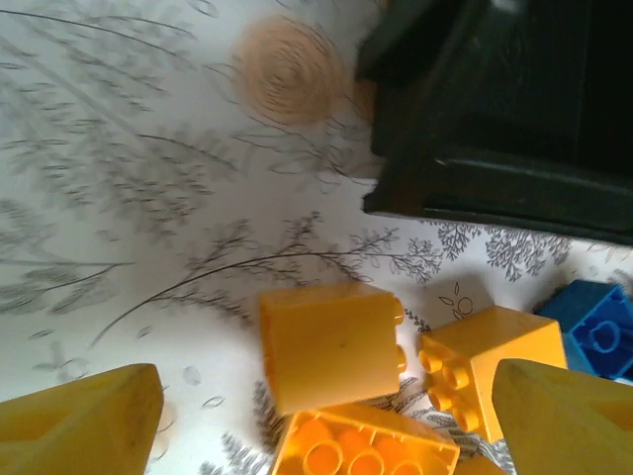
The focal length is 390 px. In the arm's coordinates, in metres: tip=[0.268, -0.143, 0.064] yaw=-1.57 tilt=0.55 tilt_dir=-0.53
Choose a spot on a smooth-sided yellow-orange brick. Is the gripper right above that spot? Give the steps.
Smooth-sided yellow-orange brick: at (326, 341)
Where the gripper would land: (308, 358)
Gap right in the image ≈ 0.006 m
Gap up in the image ≈ 0.004 m
Image right, in the arm's axes = (cos(yaw), sin(yaw)) = (cos(-1.57), sin(-1.57)) = (0.001, -1.000)
Image up, in the arm's axes = (-sin(yaw), cos(yaw)) = (1.000, 0.001)
Move = gap right × image right + gap up × image up = 0.006 × (0.001, -1.000) + 0.004 × (1.000, 0.001) = (0.004, -0.006) m
Target = tip + move = (0.268, -0.143) + (0.004, -0.006) = (0.272, -0.149) m
Distance to move = √(0.004² + (-0.006)²) = 0.007 m
Lined up (within 0.02 m)? 0.007 < 0.02, so yes
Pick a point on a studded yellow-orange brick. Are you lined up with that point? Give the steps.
Studded yellow-orange brick: at (480, 361)
Where the gripper would land: (308, 358)
Gap right in the image ≈ 0.059 m
Gap up in the image ≈ -0.007 m
Image right, in the arm's axes = (cos(yaw), sin(yaw)) = (cos(-1.57), sin(-1.57)) = (0.001, -1.000)
Image up, in the arm's axes = (-sin(yaw), cos(yaw)) = (1.000, 0.001)
Move = gap right × image right + gap up × image up = 0.059 × (0.001, -1.000) + (-0.007) × (1.000, 0.001) = (-0.007, -0.059) m
Target = tip + move = (0.268, -0.143) + (-0.007, -0.059) = (0.261, -0.202) m
Distance to move = √((-0.007)² + (-0.059)²) = 0.059 m
Lined up (within 0.02 m)? 0.059 ≥ 0.02, so no
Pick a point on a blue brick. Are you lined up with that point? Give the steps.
Blue brick: at (598, 321)
Where the gripper would land: (308, 358)
Gap right in the image ≈ 0.125 m
Gap up in the image ≈ 0.000 m
Image right, in the arm's axes = (cos(yaw), sin(yaw)) = (cos(-1.57), sin(-1.57)) = (0.001, -1.000)
Image up, in the arm's axes = (-sin(yaw), cos(yaw)) = (1.000, 0.001)
Move = gap right × image right + gap up × image up = 0.125 × (0.001, -1.000) + 0.000 × (1.000, 0.001) = (0.000, -0.125) m
Target = tip + move = (0.268, -0.143) + (0.000, -0.125) = (0.268, -0.268) m
Distance to move = √(0.000² + (-0.125)²) = 0.125 m
Lined up (within 0.02 m)? 0.125 ≥ 0.02, so no
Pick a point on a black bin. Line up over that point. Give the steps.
Black bin: at (514, 110)
Where the gripper would land: (308, 358)
Gap right in the image ≈ 0.099 m
Gap up in the image ≈ 0.089 m
Image right, in the arm's axes = (cos(yaw), sin(yaw)) = (cos(-1.57), sin(-1.57)) = (0.001, -1.000)
Image up, in the arm's axes = (-sin(yaw), cos(yaw)) = (1.000, 0.001)
Move = gap right × image right + gap up × image up = 0.099 × (0.001, -1.000) + 0.089 × (1.000, 0.001) = (0.089, -0.099) m
Target = tip + move = (0.268, -0.143) + (0.089, -0.099) = (0.357, -0.242) m
Distance to move = √(0.089² + (-0.099)²) = 0.133 m
Lined up to begin with (within 0.02 m)? 0.133 ≥ 0.02, so no
